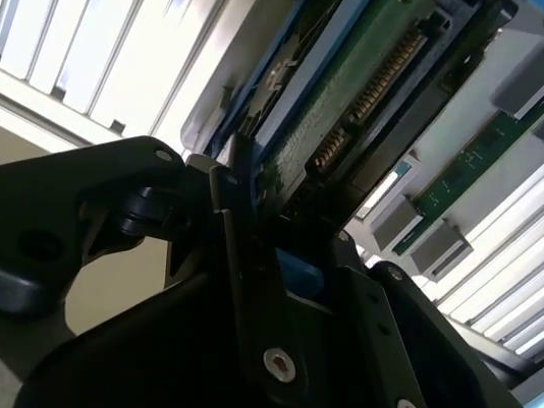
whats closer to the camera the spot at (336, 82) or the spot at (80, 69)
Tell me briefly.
The spot at (336, 82), I think.
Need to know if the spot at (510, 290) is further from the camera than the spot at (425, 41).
Yes
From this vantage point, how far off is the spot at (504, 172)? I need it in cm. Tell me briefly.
About 25.7 cm from the camera.
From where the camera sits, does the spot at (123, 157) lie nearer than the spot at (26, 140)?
Yes
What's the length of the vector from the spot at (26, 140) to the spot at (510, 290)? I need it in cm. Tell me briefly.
Straight line: 36.9 cm.
